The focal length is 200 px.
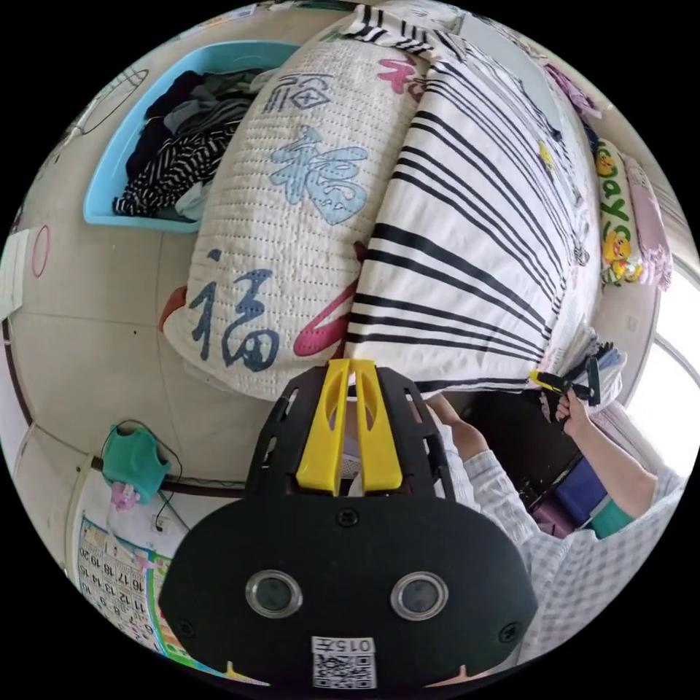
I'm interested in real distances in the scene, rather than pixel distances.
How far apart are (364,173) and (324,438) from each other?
0.668 feet

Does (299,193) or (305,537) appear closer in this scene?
(305,537)

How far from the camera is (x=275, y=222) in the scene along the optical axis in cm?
13.5

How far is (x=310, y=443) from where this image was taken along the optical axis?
7.3 centimetres

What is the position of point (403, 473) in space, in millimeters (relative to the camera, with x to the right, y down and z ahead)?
(18, 40, 63)

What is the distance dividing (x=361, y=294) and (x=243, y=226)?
0.116 metres

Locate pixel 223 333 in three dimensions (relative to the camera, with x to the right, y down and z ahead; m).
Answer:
(-0.114, -0.021, 0.160)

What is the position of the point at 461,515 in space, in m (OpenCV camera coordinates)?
(0.032, 0.046, 0.043)

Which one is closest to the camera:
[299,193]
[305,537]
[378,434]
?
[305,537]

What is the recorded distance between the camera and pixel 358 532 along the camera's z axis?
0.137ft

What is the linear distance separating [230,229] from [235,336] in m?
0.092

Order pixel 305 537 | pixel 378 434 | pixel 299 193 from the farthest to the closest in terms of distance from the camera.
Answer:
pixel 299 193 → pixel 378 434 → pixel 305 537

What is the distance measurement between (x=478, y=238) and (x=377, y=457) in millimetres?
251

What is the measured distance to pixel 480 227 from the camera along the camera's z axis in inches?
7.17

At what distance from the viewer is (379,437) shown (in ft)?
0.251

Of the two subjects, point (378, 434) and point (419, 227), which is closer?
point (378, 434)

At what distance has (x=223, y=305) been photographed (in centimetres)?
15.1

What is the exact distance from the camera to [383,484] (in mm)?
60

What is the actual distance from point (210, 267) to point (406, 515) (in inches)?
8.13

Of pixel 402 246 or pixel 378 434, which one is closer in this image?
pixel 378 434

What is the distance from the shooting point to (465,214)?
171 millimetres

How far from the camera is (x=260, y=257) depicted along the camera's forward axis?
14.1 centimetres

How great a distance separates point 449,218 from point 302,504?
0.810ft
